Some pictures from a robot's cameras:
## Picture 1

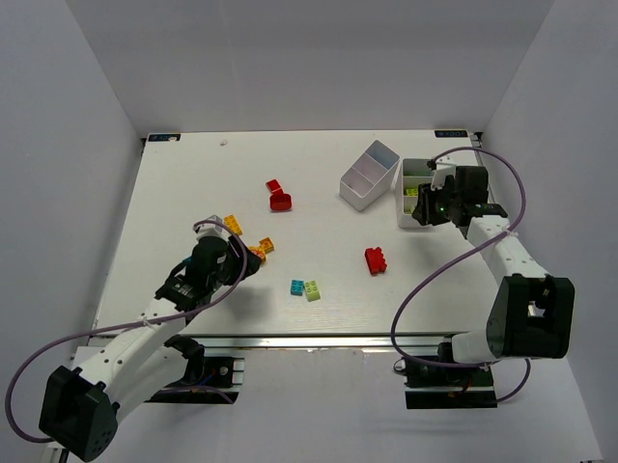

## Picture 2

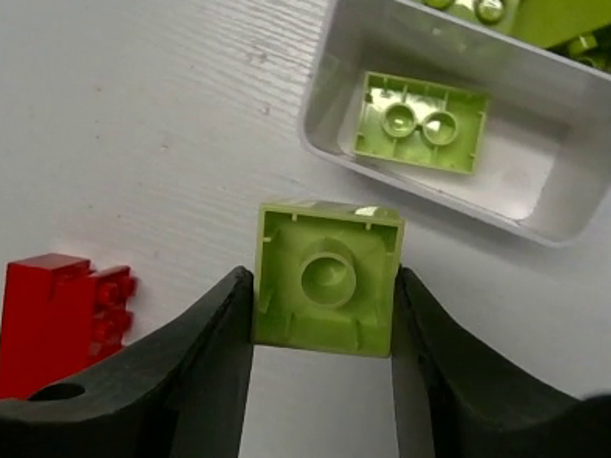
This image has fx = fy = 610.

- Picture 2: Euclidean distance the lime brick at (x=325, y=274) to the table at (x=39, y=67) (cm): 20.4
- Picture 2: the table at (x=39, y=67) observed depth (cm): 27.9
